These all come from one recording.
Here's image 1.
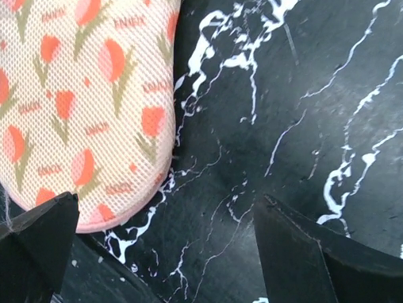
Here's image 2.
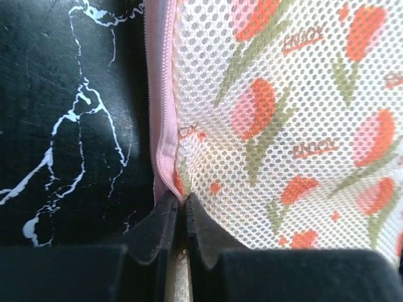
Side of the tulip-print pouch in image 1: left.
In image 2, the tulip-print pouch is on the right.
